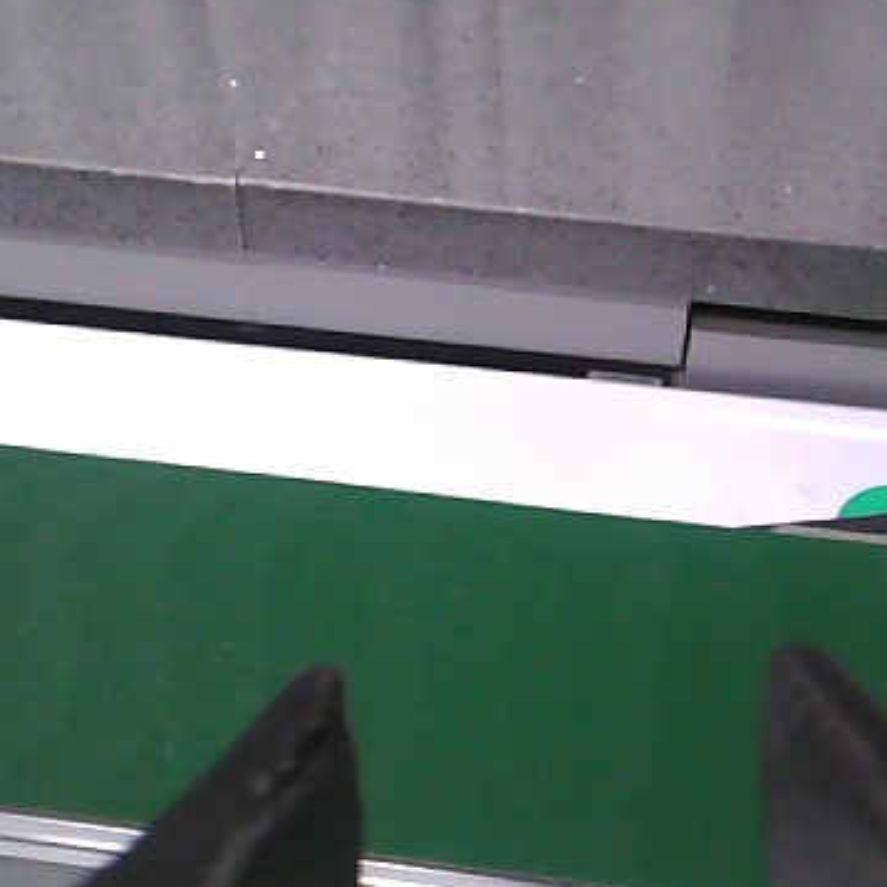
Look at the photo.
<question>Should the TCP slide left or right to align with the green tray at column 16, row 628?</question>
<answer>left</answer>
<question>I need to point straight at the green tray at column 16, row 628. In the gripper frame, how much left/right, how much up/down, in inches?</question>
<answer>left: 6.7 inches, down: 5.0 inches</answer>
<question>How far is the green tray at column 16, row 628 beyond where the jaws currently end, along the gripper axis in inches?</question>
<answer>9.4 inches</answer>
